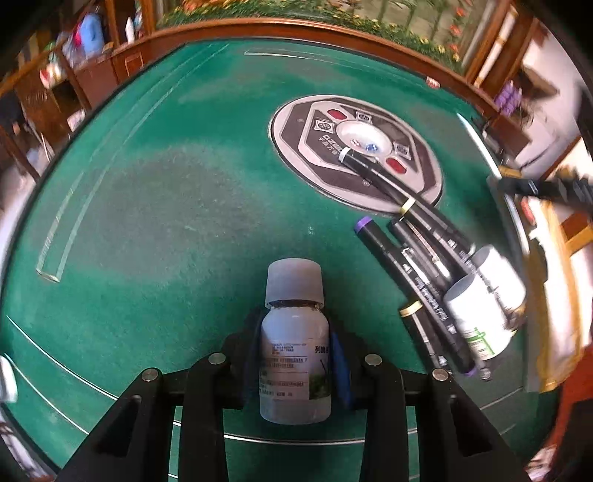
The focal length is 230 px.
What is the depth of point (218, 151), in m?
0.18
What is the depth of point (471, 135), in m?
0.28
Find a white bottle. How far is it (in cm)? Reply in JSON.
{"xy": [295, 355], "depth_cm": 8.5}
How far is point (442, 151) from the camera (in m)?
0.23
